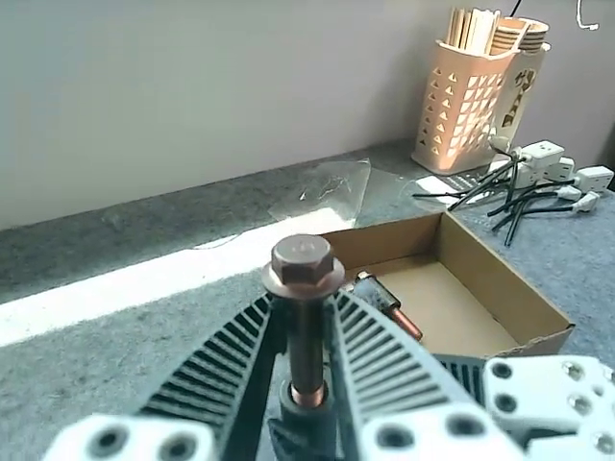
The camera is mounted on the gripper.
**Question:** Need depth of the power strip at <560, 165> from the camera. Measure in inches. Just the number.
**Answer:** 23.6

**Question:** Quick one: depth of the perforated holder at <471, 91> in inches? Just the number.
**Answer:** 22.0

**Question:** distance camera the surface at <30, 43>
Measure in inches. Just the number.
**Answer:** 14.6

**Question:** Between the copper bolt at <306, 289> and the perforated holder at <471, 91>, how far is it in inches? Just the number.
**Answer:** 20.9

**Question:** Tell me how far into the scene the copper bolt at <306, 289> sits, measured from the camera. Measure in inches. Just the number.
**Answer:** 4.4

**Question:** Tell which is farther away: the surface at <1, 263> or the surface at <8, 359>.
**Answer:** surface at <1, 263>

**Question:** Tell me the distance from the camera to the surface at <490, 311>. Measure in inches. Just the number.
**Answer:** 14.9

